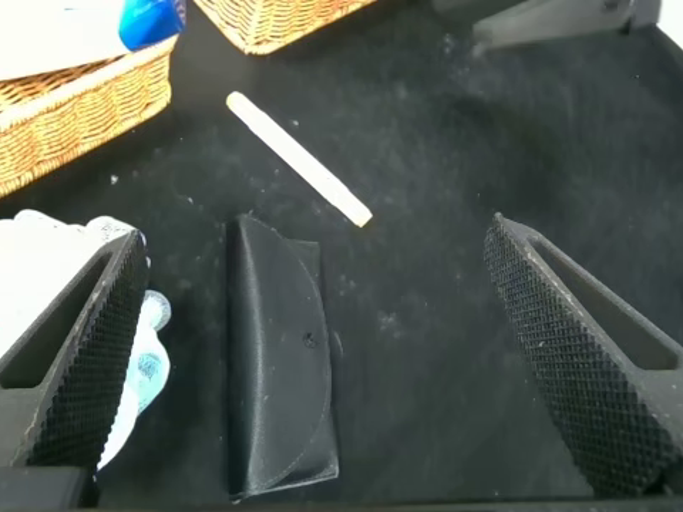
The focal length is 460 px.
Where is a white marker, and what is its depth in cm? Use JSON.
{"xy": [269, 132], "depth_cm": 38.0}
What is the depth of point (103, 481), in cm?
25.9
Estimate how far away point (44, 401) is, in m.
0.072
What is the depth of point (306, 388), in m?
0.278
